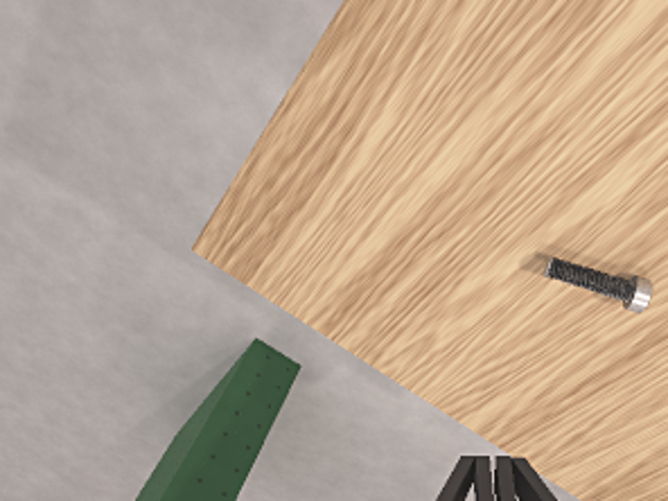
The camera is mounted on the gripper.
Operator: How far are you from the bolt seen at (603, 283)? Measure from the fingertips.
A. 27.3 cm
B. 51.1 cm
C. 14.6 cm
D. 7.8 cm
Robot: A
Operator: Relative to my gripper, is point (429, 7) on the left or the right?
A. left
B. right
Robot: A
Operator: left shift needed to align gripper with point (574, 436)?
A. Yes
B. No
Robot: B
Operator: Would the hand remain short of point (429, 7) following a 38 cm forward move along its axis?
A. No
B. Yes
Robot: A
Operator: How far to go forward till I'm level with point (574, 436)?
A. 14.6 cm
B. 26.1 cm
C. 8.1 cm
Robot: B
